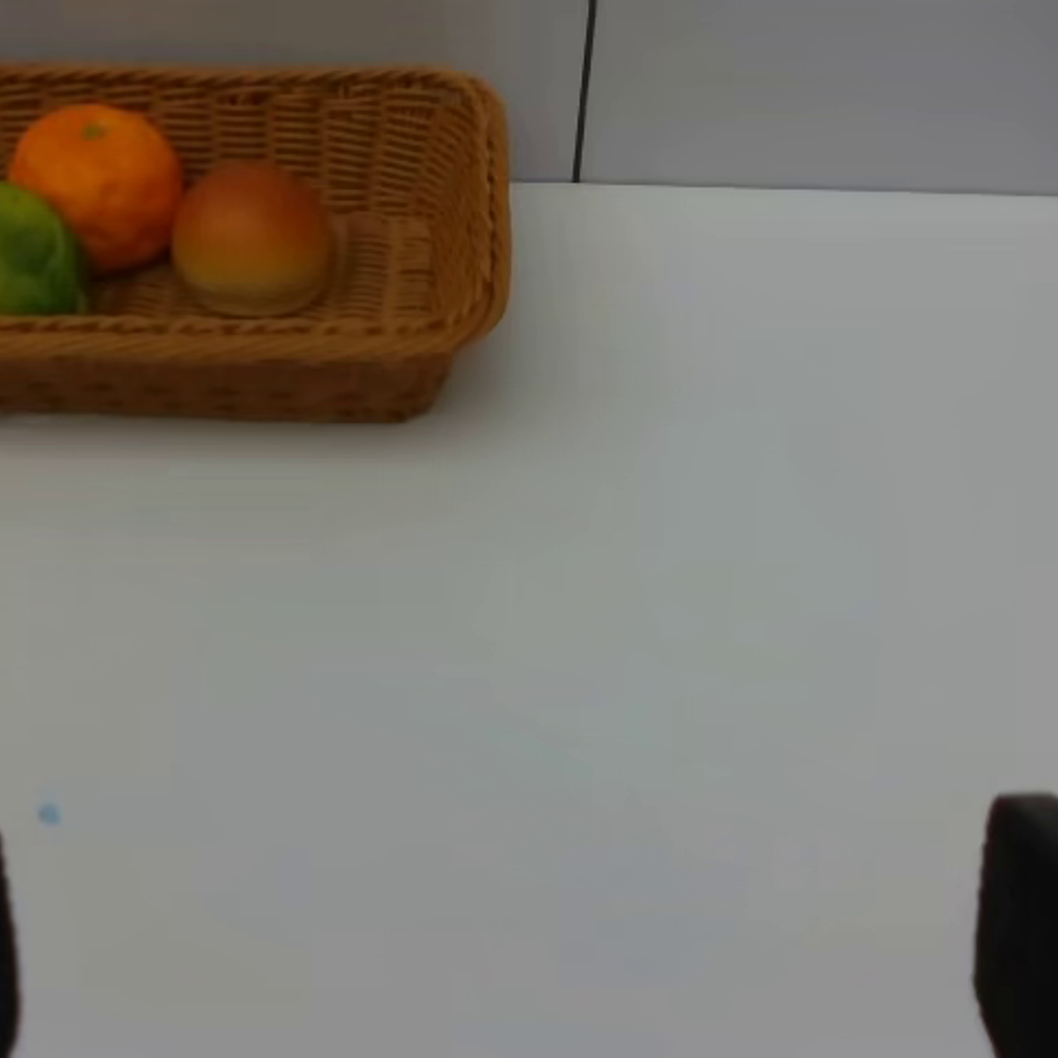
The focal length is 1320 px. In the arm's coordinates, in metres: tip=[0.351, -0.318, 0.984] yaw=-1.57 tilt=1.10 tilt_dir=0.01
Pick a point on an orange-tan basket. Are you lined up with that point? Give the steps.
Orange-tan basket: pixel (190, 375)
Spot straight below the gripper: below the picture
Error right in the picture: about -0.106 m
Error up in the picture: about 0.328 m
Picture right, in the arm's axes = (cos(yaw), sin(yaw)) = (cos(-1.57), sin(-1.57)) = (0.001, -1.000)
Picture up, in the arm's axes = (-sin(yaw), cos(yaw)) = (1.000, 0.001)
Move = error right * picture right + error up * picture up = -0.106 * (0.001, -1.000) + 0.328 * (1.000, 0.001) = (0.328, 0.106) m
Target = tip + move = (0.351, -0.318) + (0.328, 0.106) = (0.679, -0.212) m
Distance to move = sqrt(0.328^2 + 0.106^2) = 0.345 m
Lined up (within 0.02 m)? 0.345 >= 0.02, so no
